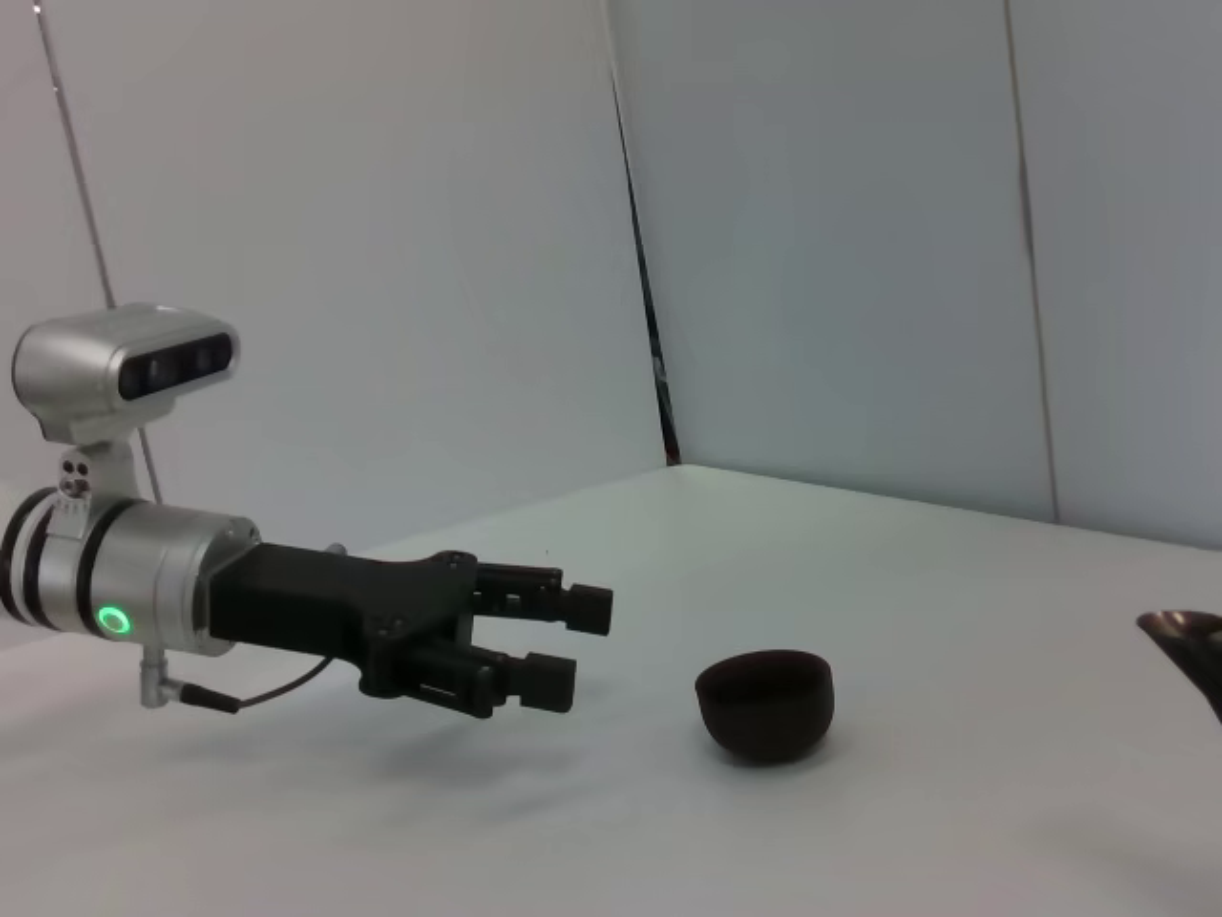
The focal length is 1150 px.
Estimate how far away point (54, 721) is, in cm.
60.4
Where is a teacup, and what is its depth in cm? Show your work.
Location: (764, 705)
Edge pixels: (703, 717), (833, 698)
Size in the image = √((833 − 703)² + (717 − 698)²) = 131 px
Physical size ≈ 4.9 cm
Distance = focal length × physical size / size in the image = 1150 × 4.9 / 131 = 43.0 cm
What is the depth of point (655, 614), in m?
0.621
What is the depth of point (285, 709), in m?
0.566
